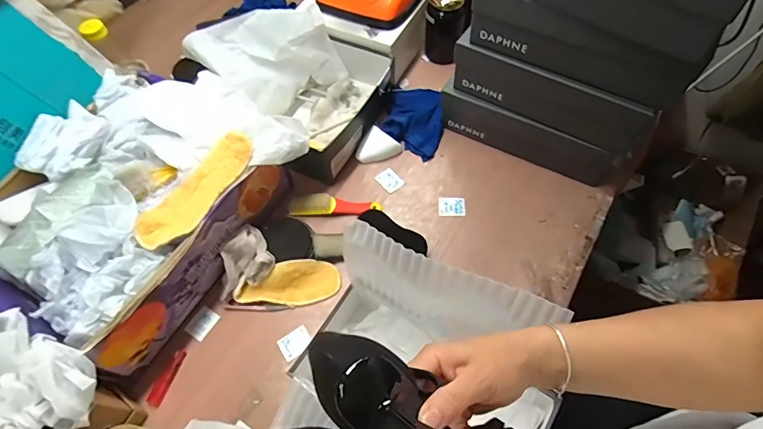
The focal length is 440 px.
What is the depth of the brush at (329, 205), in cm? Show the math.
Opposite edges: (288, 209), (382, 206)
Actual size across the view ≈ 16.3 cm
Size in the image = √((382 - 288)² + (209 - 206)²) = 94 px
Depth = focal length · actual size / size in the image = 440 · 16.3 / 94 = 76.3 cm
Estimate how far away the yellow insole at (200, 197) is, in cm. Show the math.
Opposite edges: (141, 246), (251, 142)
Actual size across the view ≈ 21.2 cm
Size in the image = √((251 - 141)² + (246 - 142)²) = 151 px
Depth = focal length · actual size / size in the image = 440 · 21.2 / 151 = 61.8 cm
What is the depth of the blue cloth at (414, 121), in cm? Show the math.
Opposite edges: (423, 89), (423, 161)
Actual size across the view ≈ 13.9 cm
Size in the image = 161 - 89 = 72 px
Depth = focal length · actual size / size in the image = 440 · 13.9 / 72 = 84.9 cm
